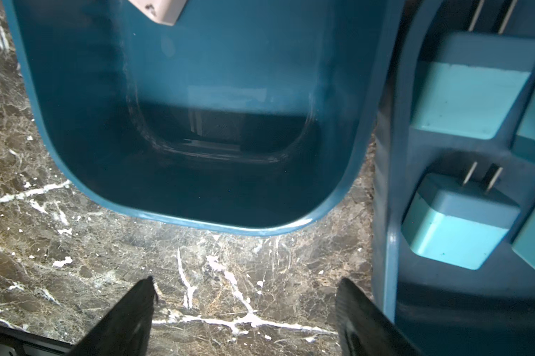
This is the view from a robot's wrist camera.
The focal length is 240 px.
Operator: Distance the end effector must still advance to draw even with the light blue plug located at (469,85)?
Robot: Approx. 55 mm
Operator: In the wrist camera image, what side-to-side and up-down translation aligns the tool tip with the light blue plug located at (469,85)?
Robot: Right: 110 mm / up: 64 mm
